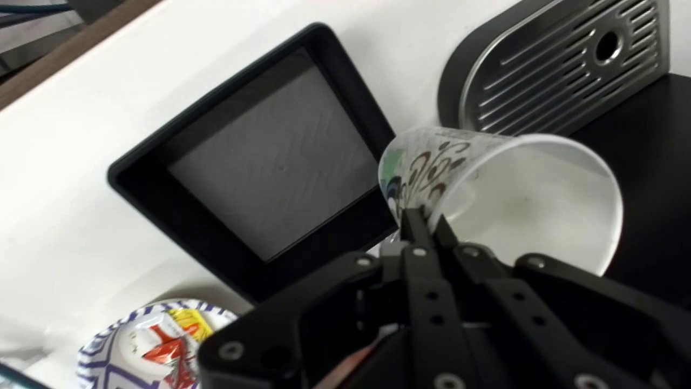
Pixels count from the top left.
nearer the camera, the surface at column 503, row 308 or the surface at column 227, row 131: The surface at column 503, row 308
farther object (the surface at column 420, row 283 | the surface at column 566, row 27): The surface at column 566, row 27
which farther the surface at column 294, row 39 vs the surface at column 193, row 319: The surface at column 193, row 319
the surface at column 62, row 329 depth (from camera): 349 mm
